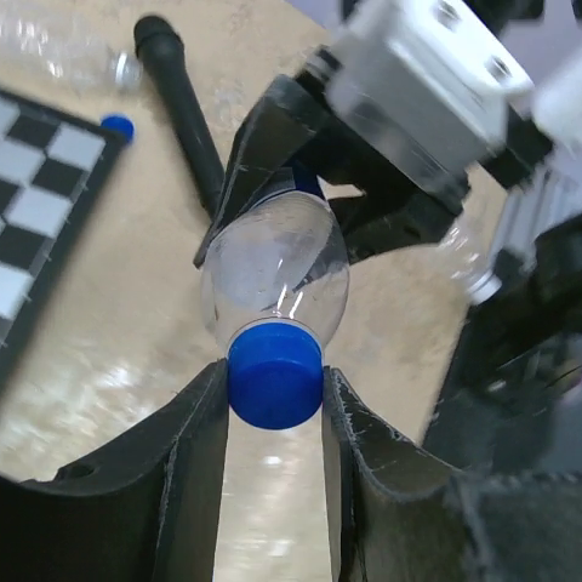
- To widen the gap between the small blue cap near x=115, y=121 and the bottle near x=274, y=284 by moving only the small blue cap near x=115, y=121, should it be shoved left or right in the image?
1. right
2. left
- 2
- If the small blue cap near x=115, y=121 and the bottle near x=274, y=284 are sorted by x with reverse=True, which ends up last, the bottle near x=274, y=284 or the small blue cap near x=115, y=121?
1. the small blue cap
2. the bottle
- 1
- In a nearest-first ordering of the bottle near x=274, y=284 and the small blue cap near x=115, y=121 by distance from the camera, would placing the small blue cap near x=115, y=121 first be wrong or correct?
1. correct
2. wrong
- 2
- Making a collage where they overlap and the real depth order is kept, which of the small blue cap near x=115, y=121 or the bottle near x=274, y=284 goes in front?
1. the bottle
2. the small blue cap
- 1
